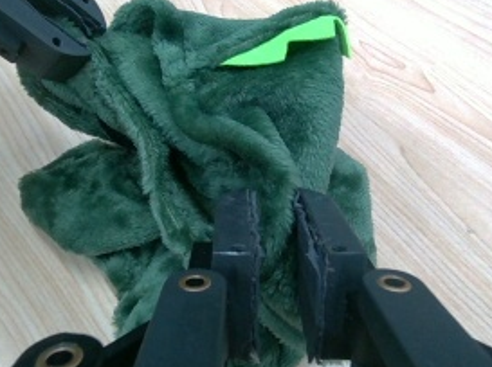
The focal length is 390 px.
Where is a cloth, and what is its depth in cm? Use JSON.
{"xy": [229, 126], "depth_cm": 10.6}
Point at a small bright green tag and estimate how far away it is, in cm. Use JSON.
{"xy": [325, 27], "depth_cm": 11.8}
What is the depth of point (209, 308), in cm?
6.4
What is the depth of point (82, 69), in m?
0.139
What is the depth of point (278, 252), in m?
0.094
